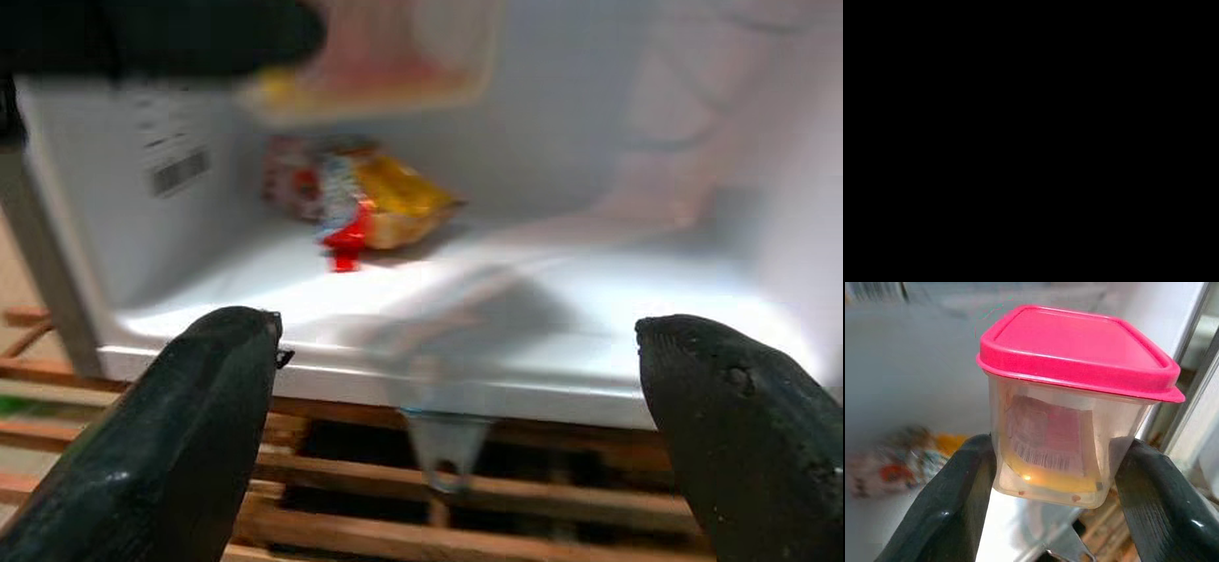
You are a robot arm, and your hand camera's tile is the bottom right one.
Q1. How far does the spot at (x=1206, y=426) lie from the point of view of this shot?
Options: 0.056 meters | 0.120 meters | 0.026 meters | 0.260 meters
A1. 0.260 meters

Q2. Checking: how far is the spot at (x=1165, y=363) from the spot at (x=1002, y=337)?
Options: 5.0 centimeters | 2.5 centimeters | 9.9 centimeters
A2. 5.0 centimeters

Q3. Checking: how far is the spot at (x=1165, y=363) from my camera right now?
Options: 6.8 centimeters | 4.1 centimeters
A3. 6.8 centimeters

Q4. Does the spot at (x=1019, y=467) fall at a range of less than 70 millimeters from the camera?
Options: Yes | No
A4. No

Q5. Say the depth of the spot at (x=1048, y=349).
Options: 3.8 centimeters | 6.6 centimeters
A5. 6.6 centimeters

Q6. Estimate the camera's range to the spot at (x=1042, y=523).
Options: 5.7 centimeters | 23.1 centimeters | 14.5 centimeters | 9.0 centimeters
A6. 23.1 centimeters

